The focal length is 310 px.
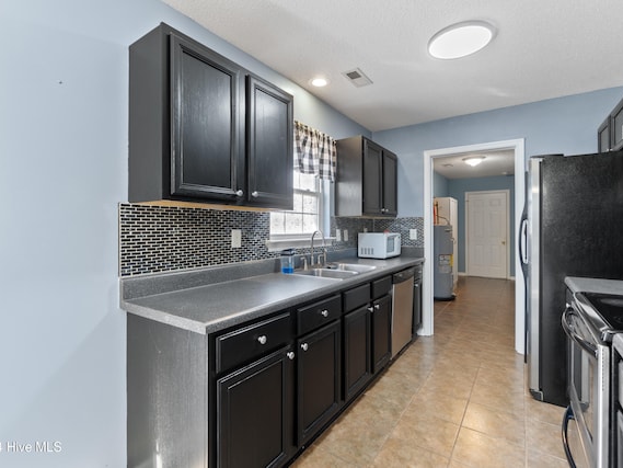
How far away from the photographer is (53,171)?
1.32 meters

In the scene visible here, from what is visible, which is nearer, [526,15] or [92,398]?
[92,398]

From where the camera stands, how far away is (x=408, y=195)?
374 cm

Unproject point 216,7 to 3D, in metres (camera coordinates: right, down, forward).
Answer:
(-0.53, -1.27, 1.75)

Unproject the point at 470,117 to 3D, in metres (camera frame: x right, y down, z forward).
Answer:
(1.72, -1.26, 3.38)

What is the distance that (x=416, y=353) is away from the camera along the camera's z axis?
3.08m

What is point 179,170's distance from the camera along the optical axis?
143 cm

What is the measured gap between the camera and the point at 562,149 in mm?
2900

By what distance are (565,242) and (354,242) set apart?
190 centimetres

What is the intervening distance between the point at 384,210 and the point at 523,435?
2207mm

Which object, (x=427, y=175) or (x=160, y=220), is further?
(x=427, y=175)

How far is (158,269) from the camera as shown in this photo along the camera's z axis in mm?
1673

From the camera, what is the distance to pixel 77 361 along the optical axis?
1.38 meters

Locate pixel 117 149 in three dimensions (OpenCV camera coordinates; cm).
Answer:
(-94, -41, 152)

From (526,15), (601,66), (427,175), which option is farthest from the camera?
(427,175)

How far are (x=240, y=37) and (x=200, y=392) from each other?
2071 mm

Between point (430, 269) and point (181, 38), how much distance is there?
324 centimetres

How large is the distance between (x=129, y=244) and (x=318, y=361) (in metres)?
1.17

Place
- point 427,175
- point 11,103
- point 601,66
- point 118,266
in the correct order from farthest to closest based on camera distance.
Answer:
1. point 427,175
2. point 601,66
3. point 118,266
4. point 11,103

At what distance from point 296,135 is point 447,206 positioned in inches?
174

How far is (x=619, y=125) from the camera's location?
2.26m

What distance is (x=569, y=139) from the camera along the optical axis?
287cm

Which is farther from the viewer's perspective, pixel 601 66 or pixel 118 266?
pixel 601 66
